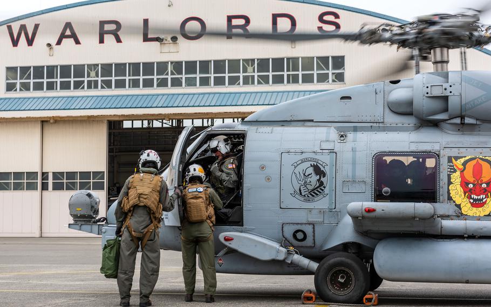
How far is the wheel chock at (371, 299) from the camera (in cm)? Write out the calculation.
Endpoints: (362, 300), (378, 300)
Real size ≈ 21.4 cm
Size in the image = 378 − 362 = 16 px
Focal length ≈ 670 px
Distance = focal length × real size / size in the image = 670 × 21.4 / 16 = 896.1 cm
